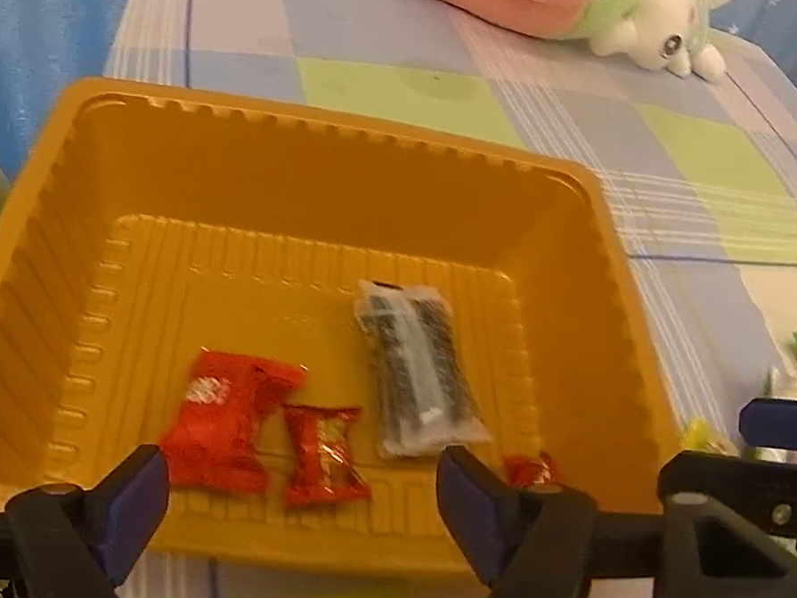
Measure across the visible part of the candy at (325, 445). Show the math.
Real size ≈ 3.7 cm
Opposite edges: (325, 408), (327, 502)
Size in the image = √((327 - 325)² + (502 - 408)²) = 94 px
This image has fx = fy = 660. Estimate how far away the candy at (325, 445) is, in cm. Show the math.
Depth = focal length × real size / size in the image = 660 × 3.7 / 94 = 26.0 cm
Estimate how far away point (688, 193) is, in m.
0.44
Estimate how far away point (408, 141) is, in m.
0.31
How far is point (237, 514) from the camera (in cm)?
24.5
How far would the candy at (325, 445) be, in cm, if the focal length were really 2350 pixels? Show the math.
Depth = focal length × real size / size in the image = 2350 × 3.7 / 94 = 92.5 cm
